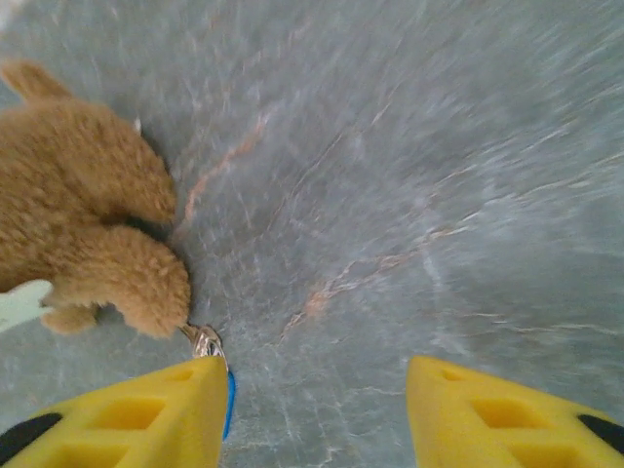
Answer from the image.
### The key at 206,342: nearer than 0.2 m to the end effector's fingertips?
Yes

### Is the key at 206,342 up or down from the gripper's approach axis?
Down

